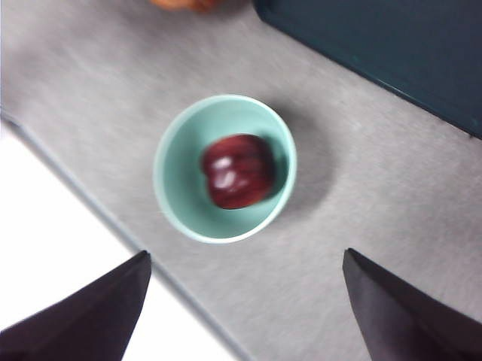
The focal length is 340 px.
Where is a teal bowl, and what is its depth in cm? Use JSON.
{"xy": [216, 116], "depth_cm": 29.6}
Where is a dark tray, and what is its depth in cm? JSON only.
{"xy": [417, 48], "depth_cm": 28.7}
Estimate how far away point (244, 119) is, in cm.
29.8
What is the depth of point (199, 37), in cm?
36.4
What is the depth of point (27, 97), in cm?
43.4
